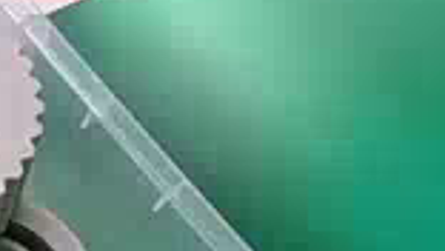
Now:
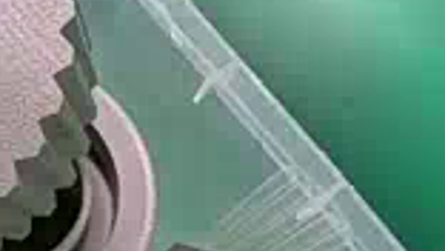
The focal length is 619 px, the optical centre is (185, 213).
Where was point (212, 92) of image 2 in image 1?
[168, 203]
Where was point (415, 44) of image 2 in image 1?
[310, 150]
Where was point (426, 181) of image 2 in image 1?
out of view
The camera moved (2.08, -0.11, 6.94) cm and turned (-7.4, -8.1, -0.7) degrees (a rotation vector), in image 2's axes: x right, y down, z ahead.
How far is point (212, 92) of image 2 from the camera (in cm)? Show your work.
Match in image 1: (168, 203)
Lens distortion: small
Without the rotation = (168, 203) rotated by (7.4, 8.1, 0.7) degrees = (257, 122)
Disparity in x = 257 - 212 = 45 px
Pixels from centre = 257 - 185 = 72 px
Depth = (focal length * move right - pixels from centre * move ahead) / disparity = (619 * 2.08 - 72 * 6.94) / 45 = (1287.52 - 499.68) / 45 = 787.84 / 45 = 17.5 cm
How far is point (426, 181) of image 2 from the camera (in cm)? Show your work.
Match in image 1: out of view, so can't triangulate
Depth by eye: about 37.6 cm
